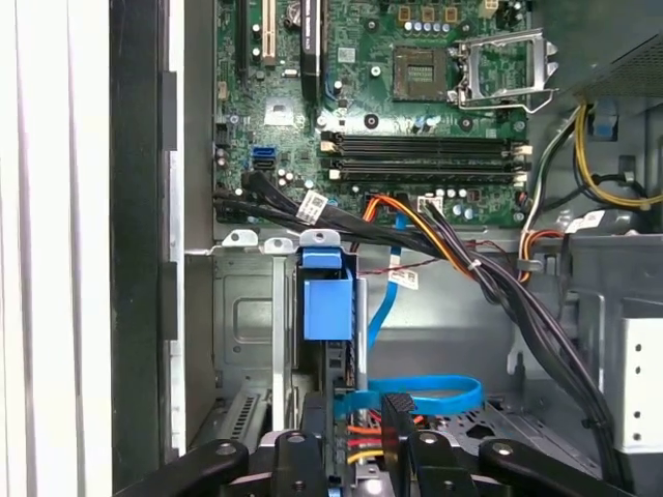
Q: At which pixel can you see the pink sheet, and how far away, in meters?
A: Can't see any pink sheet
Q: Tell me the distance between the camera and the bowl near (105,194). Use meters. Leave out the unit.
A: Not visible
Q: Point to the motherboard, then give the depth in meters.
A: (394,113), 0.321 m
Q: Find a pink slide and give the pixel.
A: Not in frame
